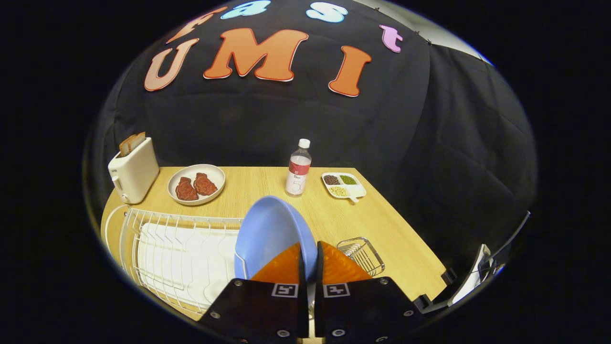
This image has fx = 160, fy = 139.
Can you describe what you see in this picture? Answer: Your gripper is holding a blue dish above a wooden table with a wire rack, a toaster, a bottle and plates of food, in front of a black curtain with colourful letters on it.
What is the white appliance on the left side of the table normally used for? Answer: It is used for toasting bread.
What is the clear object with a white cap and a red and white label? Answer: A plastic bottle
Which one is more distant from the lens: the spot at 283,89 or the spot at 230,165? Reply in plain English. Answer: It's the spot at 230,165.
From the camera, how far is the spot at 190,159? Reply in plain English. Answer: Depth: 49.9 centimeters.
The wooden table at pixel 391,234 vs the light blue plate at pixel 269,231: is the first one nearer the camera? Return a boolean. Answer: false
